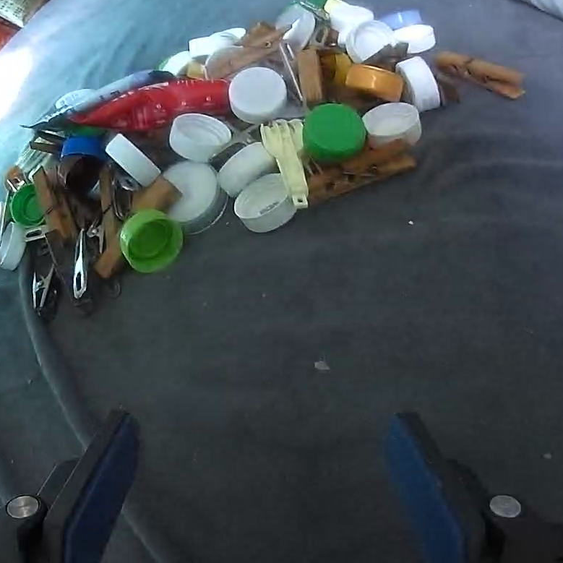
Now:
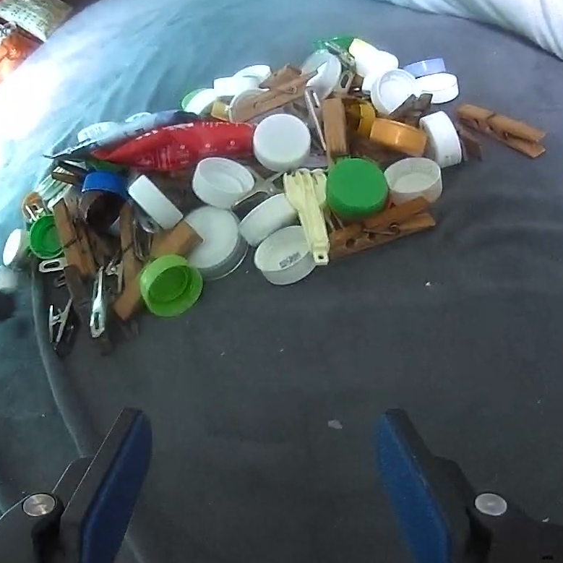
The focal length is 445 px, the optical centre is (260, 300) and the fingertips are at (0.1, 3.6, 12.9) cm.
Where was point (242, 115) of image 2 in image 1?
[218, 73]
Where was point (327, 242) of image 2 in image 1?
[306, 186]
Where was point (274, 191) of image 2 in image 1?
[251, 141]
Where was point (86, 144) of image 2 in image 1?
[63, 111]
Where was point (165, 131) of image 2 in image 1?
[140, 91]
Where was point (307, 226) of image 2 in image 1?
[286, 173]
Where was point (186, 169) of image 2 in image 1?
[162, 127]
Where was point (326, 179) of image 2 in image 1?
[303, 127]
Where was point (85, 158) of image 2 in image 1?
[63, 126]
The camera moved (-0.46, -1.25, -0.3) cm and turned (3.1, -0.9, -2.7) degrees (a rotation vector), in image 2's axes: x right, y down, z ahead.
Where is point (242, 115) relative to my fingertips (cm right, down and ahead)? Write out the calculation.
Match in image 1: (218, 73)
Lens distortion: too large to triangulate
Depth: about 25.2 cm
Right of the camera: about -1.1 cm
Down from the camera: about -11.2 cm
Offset = (right, down, depth) - fingertips = (-1.1, -11.2, 25.2) - (0.1, 3.6, 12.9) = (-1.2, -14.8, 12.3) cm
Is that point where the fingertips would close? no
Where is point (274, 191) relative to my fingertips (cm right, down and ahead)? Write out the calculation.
Match in image 1: (251, 141)
Lens distortion: too large to triangulate
Depth: about 22.7 cm
Right of the camera: about 0.8 cm
Down from the camera: about -5.7 cm
Offset = (right, down, depth) - fingertips = (0.8, -5.7, 22.7) - (0.1, 3.6, 12.9) = (0.7, -9.3, 9.8) cm
Is that point where the fingertips would close? no
